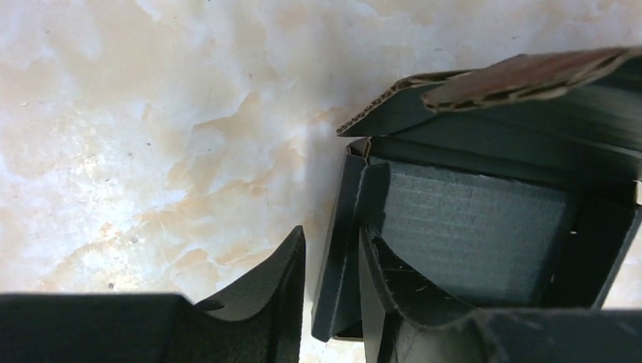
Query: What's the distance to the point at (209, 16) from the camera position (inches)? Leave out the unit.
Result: 5.7
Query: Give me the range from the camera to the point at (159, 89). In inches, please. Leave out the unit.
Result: 5.9
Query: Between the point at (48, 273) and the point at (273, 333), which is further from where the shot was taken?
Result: point at (48, 273)
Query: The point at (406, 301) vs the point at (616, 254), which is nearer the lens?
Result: point at (406, 301)
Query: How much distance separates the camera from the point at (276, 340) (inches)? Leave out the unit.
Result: 2.9
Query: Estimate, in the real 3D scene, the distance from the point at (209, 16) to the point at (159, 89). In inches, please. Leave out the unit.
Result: 1.3
